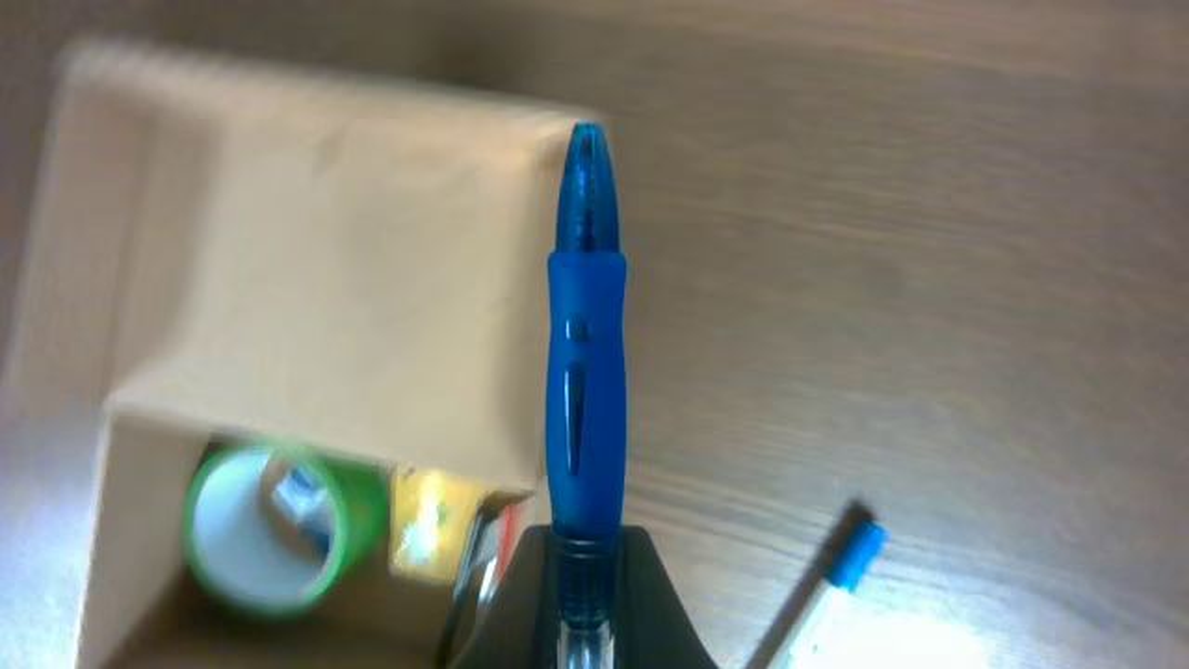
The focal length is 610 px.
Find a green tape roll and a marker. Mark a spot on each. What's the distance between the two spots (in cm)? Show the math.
Green tape roll: at (270, 577), depth ≈ 32.6 cm
Marker: at (831, 595), depth ≈ 32.1 cm
Difference in the image plane ≈ 30.4 cm
Depth difference = 32.6 − 32.1 = 0.5 cm
Straight-line distance = √(difference in the image plane² + depth difference²) = √(30.4² + 0.5²) = 30.4 cm
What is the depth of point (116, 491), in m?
0.267
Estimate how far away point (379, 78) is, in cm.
34.2
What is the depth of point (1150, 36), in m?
0.298
